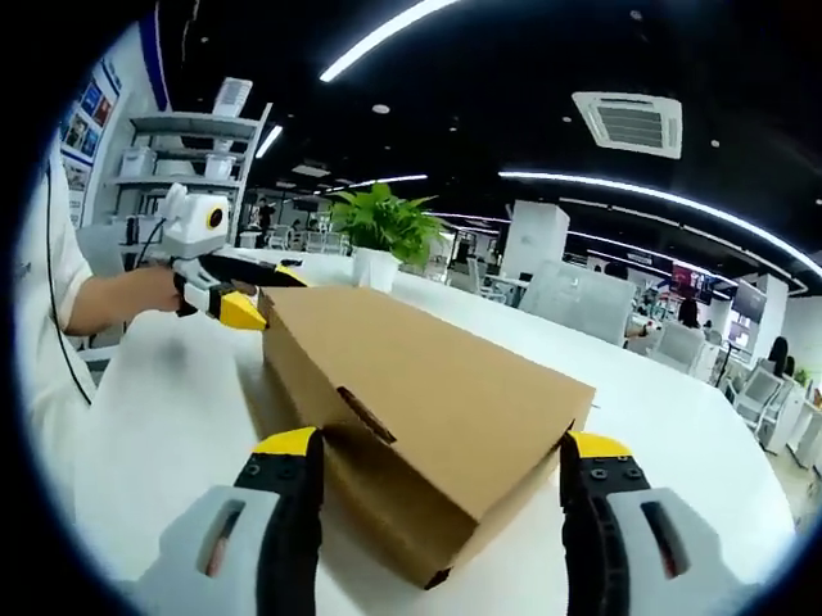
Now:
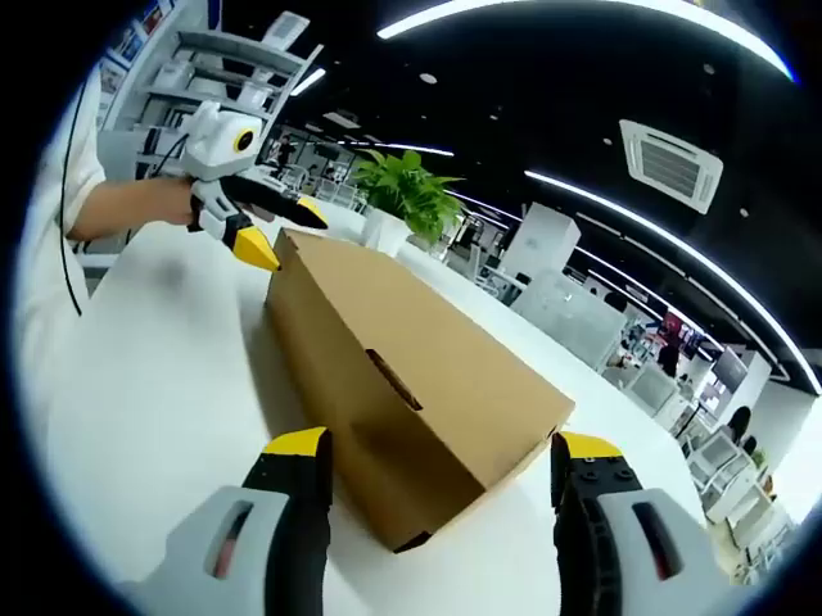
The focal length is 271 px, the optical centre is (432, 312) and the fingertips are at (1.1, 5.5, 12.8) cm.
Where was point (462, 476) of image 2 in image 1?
[452, 509]
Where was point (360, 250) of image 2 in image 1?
[342, 293]
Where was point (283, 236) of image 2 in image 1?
[262, 295]
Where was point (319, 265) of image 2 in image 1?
[294, 317]
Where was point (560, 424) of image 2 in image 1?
[581, 414]
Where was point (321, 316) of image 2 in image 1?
[300, 366]
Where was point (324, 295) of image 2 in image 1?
[298, 344]
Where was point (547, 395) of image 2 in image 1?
[563, 388]
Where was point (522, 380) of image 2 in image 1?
[529, 384]
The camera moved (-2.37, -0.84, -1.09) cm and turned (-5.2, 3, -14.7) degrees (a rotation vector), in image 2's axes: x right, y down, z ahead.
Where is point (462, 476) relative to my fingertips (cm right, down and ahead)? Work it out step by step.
Match in image 1: (452, 509)
Lens distortion: too large to triangulate
Depth ≈ 8.4 cm
Right of the camera ≈ 1.1 cm
Down from the camera ≈ 5.9 cm
Offset = (right, down, depth) - fingertips = (1.1, 5.9, 8.4) - (1.1, 5.5, 12.8) = (0.0, 0.4, -4.4) cm
Between the fingers? maybe
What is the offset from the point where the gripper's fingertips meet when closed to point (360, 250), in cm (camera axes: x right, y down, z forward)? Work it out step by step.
Match in image 1: (342, 293)
Lens distortion: small
With the camera's turn undone = (342, 293) rotated by (5.2, -3, 14.7) degrees = (336, 243)
Parallax in x = 336 - 360 = -24 px
Pixels from centre = 336 - 432 = -96 px
Depth = (focal length * move right - pixels from centre * move ahead) / parallax = (271 * (-2.37) - (-96) * (-1.09)) / (-24) = (-642.27 - 104.64) / (-24) = -746.91 / (-24) = 31.1 cm
Right of the camera ≈ -8.6 cm
Down from the camera ≈ -7.4 cm
Offset = (right, down, depth) - fingertips = (-8.6, -7.4, 31.1) - (1.1, 5.5, 12.8) = (-9.7, -12.9, 18.3) cm
Between the fingers? no
